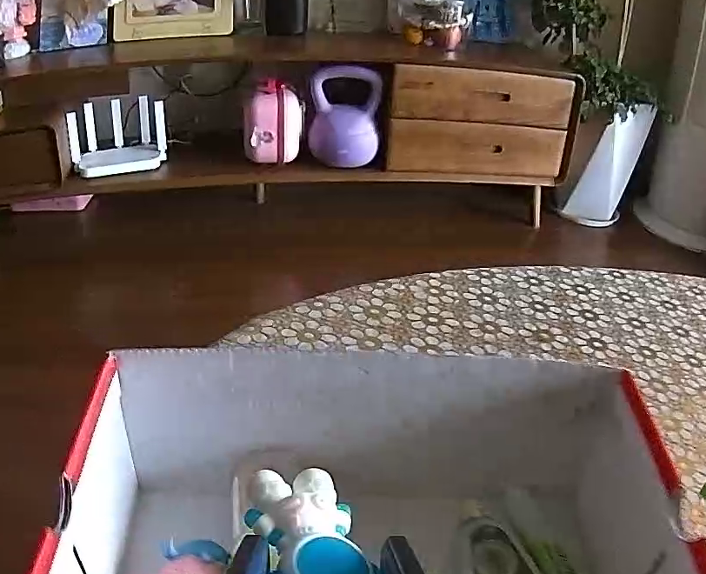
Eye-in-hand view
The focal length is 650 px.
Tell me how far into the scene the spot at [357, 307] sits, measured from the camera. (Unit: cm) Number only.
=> 56.5
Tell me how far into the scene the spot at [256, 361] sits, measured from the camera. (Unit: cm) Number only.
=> 32.9
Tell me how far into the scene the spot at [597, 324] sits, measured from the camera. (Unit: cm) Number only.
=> 57.2
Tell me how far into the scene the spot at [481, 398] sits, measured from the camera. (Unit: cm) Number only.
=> 34.2
